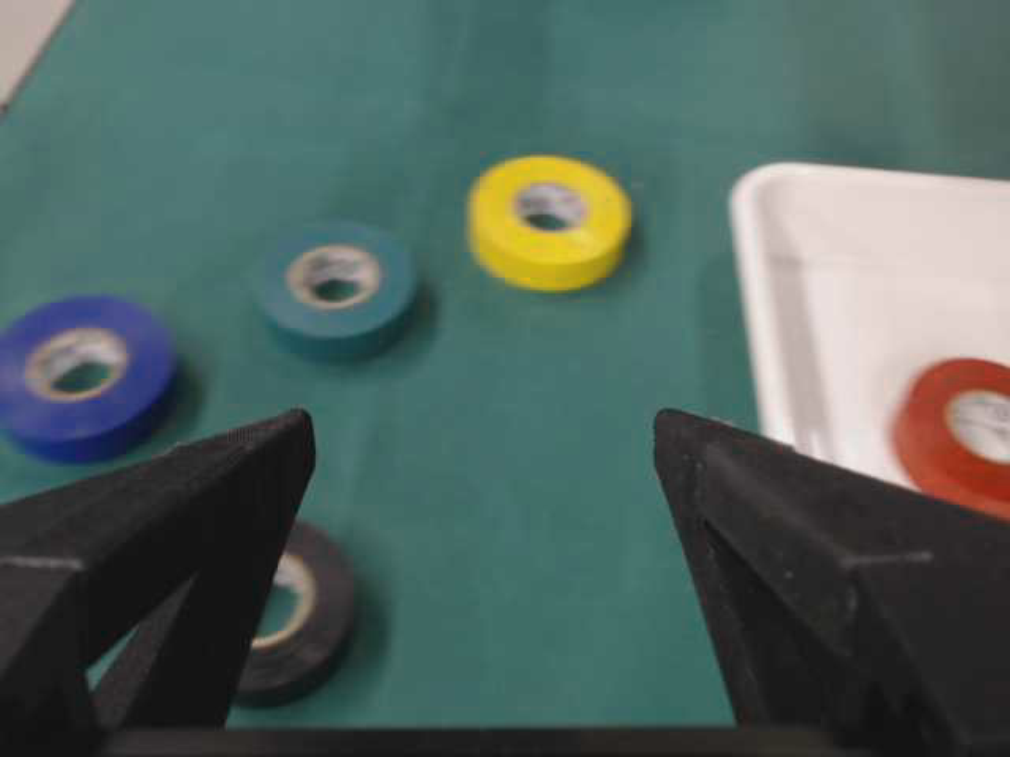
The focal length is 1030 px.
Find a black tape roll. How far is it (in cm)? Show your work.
Pixel: (295, 658)
Opposite edges: (279, 703), (333, 542)
Apparent size = √((333 - 279)² + (703 - 542)²) = 170 px
True size ≈ 5.8 cm
Depth = focal length · true size / apparent size = 1030 · 5.8 / 170 = 35.1 cm
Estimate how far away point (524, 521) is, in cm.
39.4
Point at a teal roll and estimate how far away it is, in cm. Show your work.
Pixel: (338, 283)
Opposite edges: (262, 264), (407, 312)
Apparent size = √((407 - 262)² + (312 - 264)²) = 153 px
True size ≈ 6.7 cm
Depth = focal length · true size / apparent size = 1030 · 6.7 / 153 = 45.1 cm
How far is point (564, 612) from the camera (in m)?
0.372
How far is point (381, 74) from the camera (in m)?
0.559
